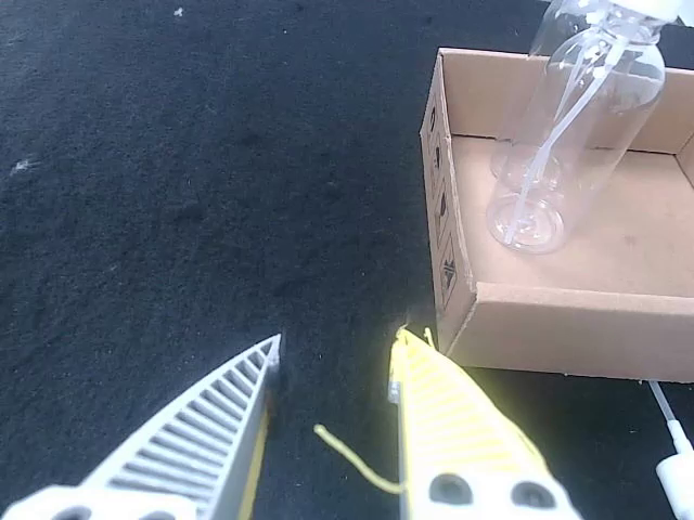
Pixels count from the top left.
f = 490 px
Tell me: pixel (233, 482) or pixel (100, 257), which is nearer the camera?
pixel (233, 482)
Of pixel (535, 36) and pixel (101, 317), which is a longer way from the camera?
pixel (535, 36)
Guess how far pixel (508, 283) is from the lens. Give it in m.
roughly 0.226 m
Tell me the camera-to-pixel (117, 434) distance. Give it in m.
roughly 0.174 m
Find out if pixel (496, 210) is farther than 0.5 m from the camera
nope
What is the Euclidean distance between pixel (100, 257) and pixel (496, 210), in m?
roughly 0.186 m
